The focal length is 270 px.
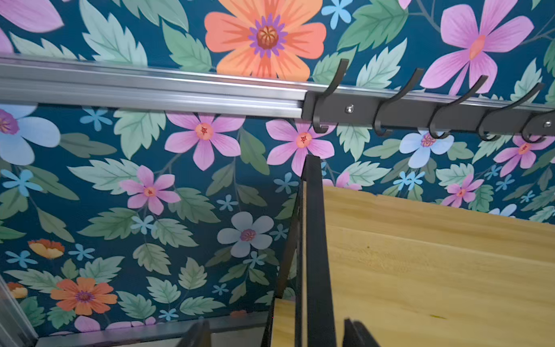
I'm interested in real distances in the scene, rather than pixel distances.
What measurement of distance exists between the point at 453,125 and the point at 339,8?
0.202m

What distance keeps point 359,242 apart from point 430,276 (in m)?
0.051

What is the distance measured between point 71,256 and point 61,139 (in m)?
0.169

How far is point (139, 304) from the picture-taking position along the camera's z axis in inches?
17.47

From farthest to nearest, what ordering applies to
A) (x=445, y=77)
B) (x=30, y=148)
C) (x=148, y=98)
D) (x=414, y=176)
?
(x=414, y=176), (x=445, y=77), (x=30, y=148), (x=148, y=98)

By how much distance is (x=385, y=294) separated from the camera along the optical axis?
0.166 meters

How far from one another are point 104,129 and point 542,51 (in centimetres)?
54.0

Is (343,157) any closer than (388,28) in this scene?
No

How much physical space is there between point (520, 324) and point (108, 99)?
14.23 inches

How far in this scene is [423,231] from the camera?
0.220m

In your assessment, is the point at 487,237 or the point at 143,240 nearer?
the point at 487,237

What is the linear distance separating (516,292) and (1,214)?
51.2cm

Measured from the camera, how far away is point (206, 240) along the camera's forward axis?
40.3 cm

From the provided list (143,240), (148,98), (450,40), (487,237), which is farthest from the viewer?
(143,240)

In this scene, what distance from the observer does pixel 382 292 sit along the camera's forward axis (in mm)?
166

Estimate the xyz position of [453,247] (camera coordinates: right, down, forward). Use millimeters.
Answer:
(138, 55, 208)

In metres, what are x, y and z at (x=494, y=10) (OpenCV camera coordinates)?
(0.247, -0.173, 0.308)

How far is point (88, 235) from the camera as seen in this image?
1.179 feet

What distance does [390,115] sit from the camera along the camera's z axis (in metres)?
0.314

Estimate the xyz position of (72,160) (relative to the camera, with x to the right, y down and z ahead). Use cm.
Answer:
(-22.8, -1.3, 30.5)

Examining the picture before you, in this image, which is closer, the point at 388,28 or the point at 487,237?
the point at 487,237

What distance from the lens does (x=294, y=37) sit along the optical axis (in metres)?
0.284

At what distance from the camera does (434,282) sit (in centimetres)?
17.9
